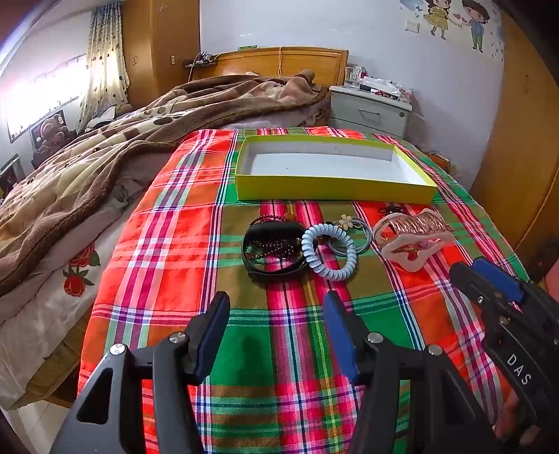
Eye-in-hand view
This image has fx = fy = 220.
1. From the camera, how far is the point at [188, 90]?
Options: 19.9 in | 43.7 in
43.7 in
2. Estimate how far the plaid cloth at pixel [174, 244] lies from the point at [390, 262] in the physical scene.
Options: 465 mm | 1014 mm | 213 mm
213 mm
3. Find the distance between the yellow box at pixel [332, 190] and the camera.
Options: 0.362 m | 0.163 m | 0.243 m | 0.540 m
0.243 m
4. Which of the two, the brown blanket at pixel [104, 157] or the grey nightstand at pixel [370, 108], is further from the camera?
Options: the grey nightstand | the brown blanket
the grey nightstand
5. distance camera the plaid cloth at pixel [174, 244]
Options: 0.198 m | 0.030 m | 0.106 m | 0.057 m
0.198 m
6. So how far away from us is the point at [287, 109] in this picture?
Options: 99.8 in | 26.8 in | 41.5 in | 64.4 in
26.8 in
